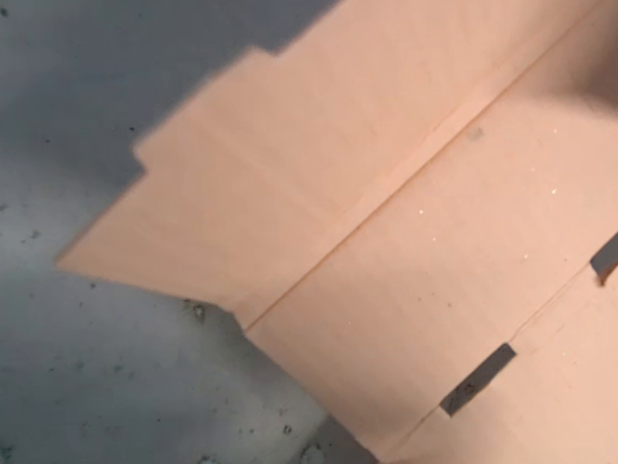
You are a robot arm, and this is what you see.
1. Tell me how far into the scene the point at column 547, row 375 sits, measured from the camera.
11.6cm
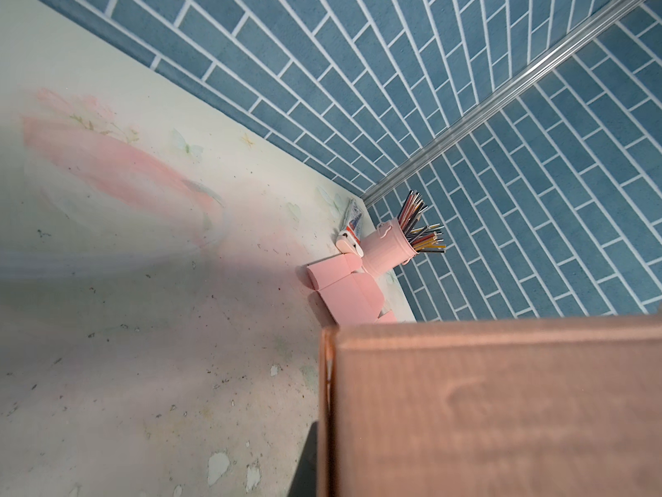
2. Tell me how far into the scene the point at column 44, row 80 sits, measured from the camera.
27.3cm
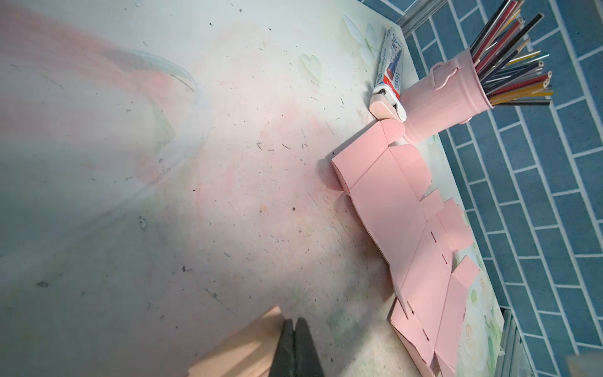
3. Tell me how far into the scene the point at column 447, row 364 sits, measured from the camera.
30.0cm
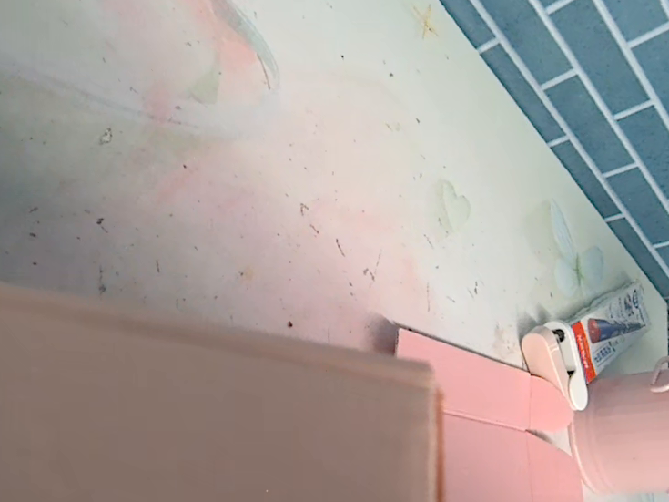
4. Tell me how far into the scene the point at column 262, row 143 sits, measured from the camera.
33.8cm
